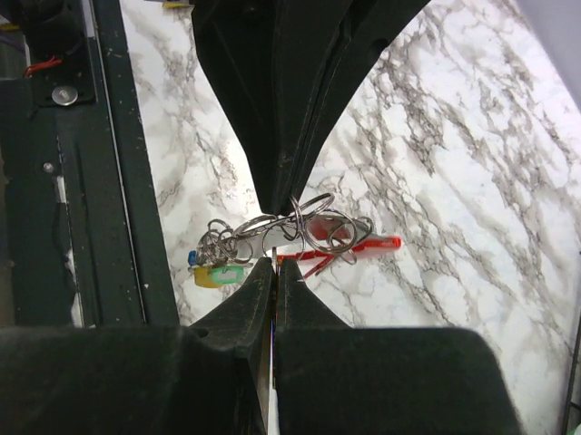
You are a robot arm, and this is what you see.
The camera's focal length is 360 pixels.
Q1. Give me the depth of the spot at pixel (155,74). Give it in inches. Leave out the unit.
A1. 19.4

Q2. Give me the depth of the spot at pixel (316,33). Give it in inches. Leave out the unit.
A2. 3.9

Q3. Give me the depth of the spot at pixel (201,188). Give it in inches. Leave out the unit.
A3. 17.8

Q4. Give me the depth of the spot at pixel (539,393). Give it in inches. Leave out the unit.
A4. 17.3

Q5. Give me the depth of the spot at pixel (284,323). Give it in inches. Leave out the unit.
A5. 3.2

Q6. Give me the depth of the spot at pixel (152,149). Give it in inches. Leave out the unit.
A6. 18.0

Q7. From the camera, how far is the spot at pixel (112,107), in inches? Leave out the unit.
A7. 18.5

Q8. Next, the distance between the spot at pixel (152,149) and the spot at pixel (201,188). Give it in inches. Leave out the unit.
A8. 3.2

